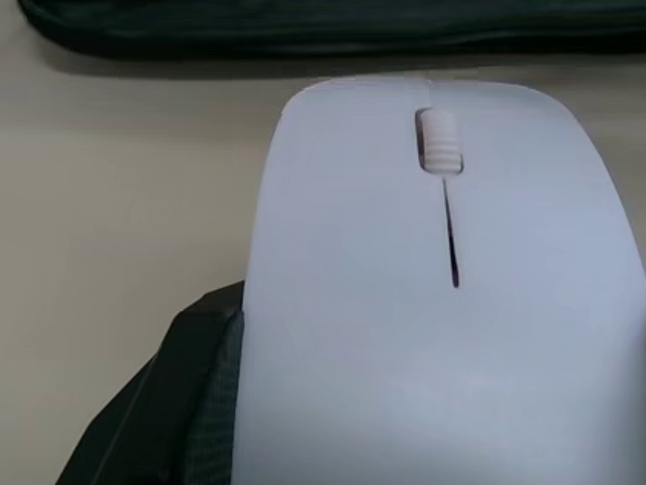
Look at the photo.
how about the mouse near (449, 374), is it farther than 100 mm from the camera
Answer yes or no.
no
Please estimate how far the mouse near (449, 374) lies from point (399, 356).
Estimated: 6 mm.
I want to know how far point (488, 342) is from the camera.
Somewhere near 73 mm.
